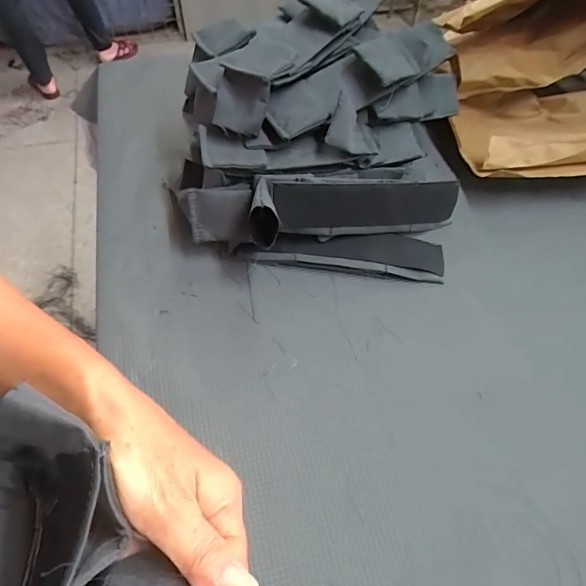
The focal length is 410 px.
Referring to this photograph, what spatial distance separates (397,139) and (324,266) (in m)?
0.14

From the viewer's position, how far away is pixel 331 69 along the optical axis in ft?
1.19

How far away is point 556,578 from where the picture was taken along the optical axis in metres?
0.25

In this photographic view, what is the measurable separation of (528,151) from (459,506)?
1.083 ft

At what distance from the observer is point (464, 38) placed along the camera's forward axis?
47.2 cm

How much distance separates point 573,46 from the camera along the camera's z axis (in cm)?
48.3

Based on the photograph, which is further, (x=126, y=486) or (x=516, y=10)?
(x=516, y=10)

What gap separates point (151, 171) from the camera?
1.463 feet

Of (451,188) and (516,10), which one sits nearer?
(451,188)

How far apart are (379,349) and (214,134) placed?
220 mm

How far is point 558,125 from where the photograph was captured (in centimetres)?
49.2

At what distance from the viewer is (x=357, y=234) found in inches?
14.53

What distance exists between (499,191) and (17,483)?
18.39 inches

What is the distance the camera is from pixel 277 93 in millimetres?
339

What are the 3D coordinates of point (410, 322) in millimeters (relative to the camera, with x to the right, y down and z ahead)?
(96, 24, 339)

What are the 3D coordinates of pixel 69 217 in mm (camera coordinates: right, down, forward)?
(-916, -311, 1703)

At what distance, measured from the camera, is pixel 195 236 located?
36.0cm

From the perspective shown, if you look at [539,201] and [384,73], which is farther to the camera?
[539,201]

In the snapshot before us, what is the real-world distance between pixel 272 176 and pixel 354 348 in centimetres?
15.7

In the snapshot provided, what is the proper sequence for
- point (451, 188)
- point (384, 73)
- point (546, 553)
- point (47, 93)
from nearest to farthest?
point (546, 553) < point (384, 73) < point (451, 188) < point (47, 93)

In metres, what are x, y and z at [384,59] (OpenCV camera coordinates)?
(0.077, -0.196, 0.348)

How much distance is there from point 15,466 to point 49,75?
2.70m

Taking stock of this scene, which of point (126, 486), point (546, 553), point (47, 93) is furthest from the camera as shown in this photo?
point (47, 93)
